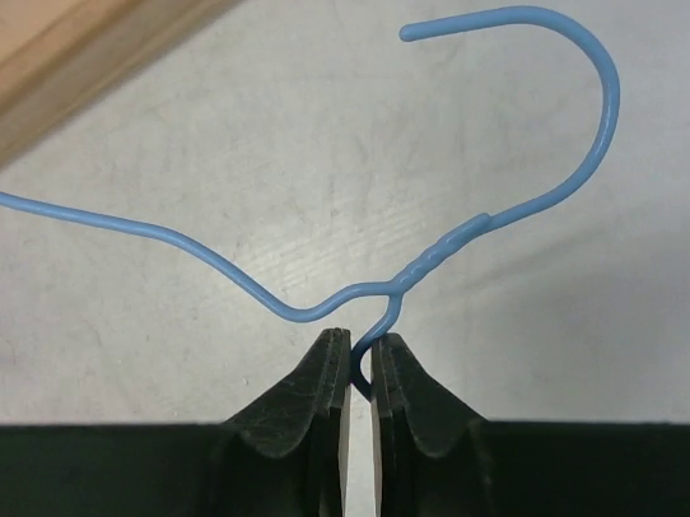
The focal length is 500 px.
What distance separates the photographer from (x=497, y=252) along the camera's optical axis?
0.892 feet

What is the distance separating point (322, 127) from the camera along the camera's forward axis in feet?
0.963

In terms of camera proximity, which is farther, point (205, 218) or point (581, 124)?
point (205, 218)

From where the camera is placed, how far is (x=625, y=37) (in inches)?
10.11

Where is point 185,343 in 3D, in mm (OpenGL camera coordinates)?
(-99, -53, -314)

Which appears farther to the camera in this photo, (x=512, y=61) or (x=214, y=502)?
(x=512, y=61)

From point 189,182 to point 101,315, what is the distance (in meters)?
0.105

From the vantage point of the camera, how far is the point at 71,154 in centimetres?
33.1

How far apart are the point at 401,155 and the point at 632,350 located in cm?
16.2

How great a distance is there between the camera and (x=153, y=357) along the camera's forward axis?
319mm

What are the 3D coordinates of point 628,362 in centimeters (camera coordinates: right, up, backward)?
(15.0, -5.5, -25.7)

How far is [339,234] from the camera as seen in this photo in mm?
292

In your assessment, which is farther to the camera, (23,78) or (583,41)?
(23,78)

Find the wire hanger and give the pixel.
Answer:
[340, 293]

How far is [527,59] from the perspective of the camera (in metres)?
0.268

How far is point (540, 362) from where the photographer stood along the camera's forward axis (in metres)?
0.267

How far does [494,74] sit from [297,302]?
16.9cm

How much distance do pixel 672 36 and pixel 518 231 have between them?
125mm
